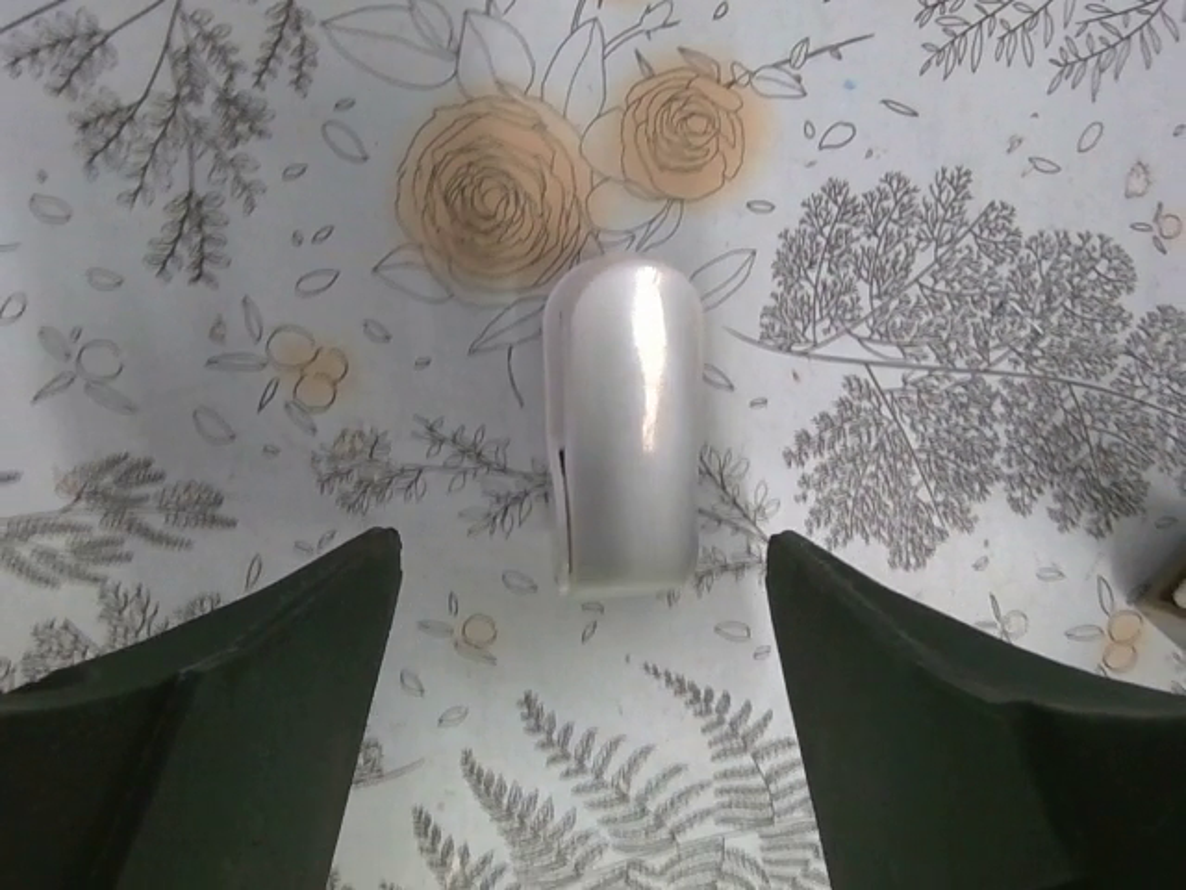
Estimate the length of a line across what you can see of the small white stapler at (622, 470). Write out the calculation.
Actual size ~ 6.0 cm
Endpoints: (622, 256), (622, 594)
Apparent size = 594 - 256 = 338 px
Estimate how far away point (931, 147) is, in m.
0.155
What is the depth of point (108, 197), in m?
0.136
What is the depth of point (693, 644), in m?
0.168
